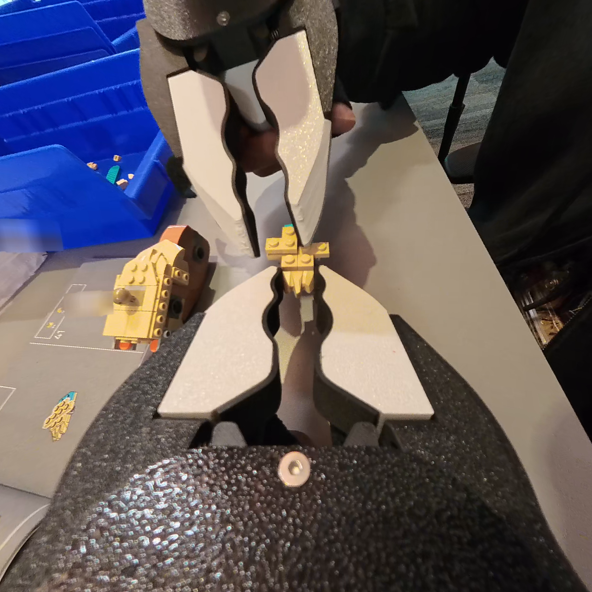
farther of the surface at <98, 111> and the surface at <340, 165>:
The surface at <98, 111>
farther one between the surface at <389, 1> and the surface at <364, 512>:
The surface at <389, 1>
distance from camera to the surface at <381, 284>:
193 millimeters
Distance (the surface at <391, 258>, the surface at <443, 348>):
77 millimeters
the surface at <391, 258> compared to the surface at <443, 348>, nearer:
The surface at <443, 348>
